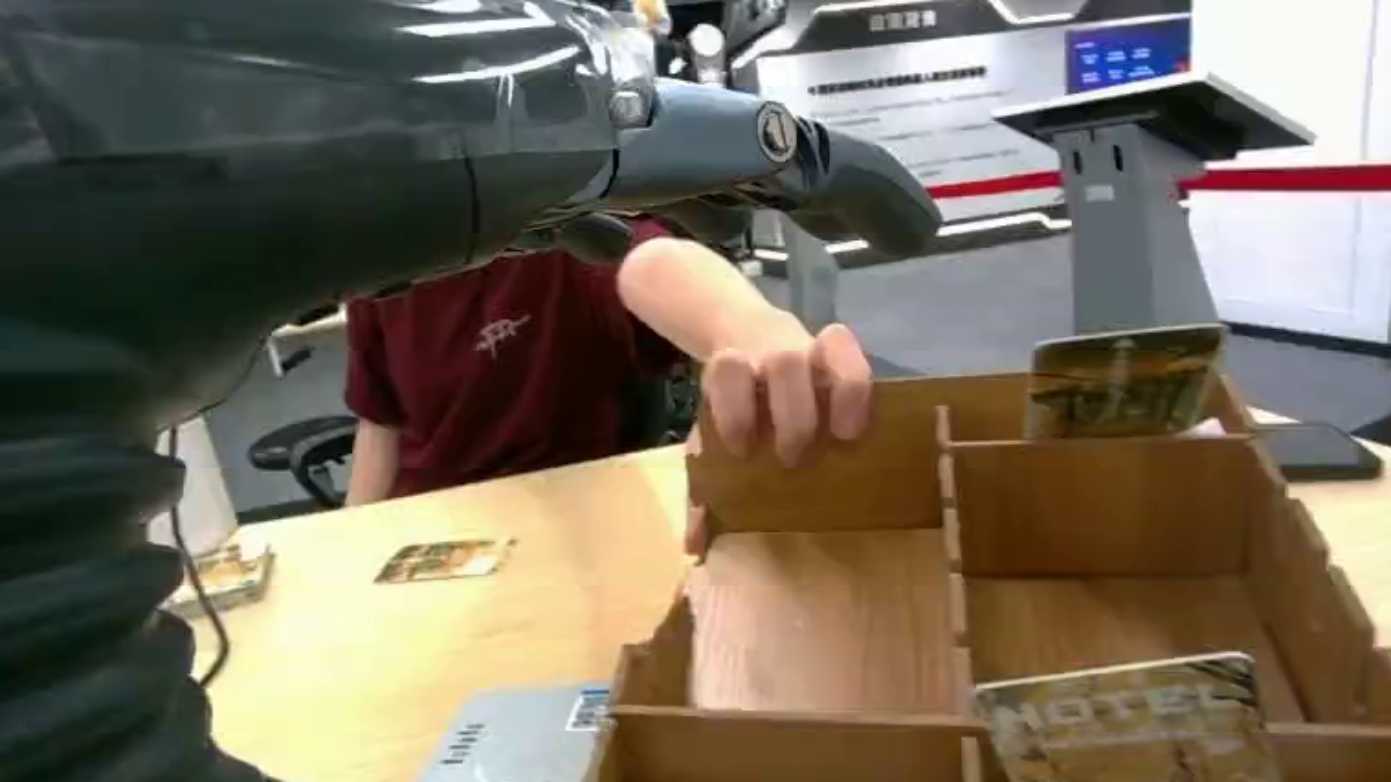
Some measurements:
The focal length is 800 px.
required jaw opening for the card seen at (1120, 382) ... 5.2 cm
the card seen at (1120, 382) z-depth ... 24.4 cm
